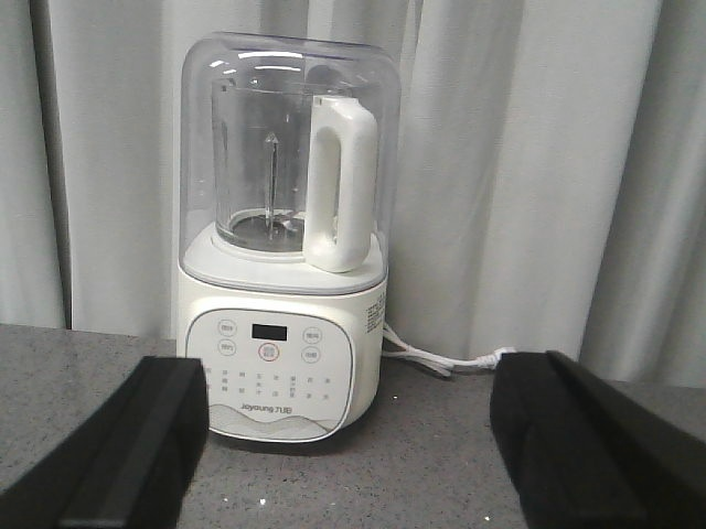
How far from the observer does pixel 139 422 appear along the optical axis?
8.5 cm

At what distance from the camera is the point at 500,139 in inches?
23.97

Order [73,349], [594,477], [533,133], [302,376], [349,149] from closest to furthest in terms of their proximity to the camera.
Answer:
[594,477]
[349,149]
[302,376]
[533,133]
[73,349]

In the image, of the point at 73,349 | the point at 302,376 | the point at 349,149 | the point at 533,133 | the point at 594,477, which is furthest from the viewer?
the point at 73,349

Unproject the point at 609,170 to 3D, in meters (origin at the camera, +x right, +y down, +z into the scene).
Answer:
(0.275, -0.083, 0.587)

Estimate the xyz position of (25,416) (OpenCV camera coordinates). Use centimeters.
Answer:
(-31.7, 16.4, 53.4)

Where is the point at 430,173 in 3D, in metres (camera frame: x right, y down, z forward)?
(0.087, -0.082, 0.603)

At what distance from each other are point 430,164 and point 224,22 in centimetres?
25.9

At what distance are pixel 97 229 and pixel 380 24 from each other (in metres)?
0.394

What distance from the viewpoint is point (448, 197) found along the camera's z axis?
0.614 metres

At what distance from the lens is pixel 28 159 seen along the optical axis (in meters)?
0.617

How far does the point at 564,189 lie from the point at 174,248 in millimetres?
451

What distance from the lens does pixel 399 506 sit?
46.3 cm

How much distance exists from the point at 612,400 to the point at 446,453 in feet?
1.556

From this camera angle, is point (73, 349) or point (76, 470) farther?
point (73, 349)

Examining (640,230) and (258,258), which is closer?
(258,258)

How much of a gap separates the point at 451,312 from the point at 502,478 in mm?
206

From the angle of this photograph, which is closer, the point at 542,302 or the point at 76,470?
the point at 76,470

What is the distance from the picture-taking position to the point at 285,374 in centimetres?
47.1

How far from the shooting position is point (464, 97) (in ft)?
1.903

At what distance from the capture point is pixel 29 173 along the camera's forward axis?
2.042 feet

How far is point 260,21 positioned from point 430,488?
47.9 cm

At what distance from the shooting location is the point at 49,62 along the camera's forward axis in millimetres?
599
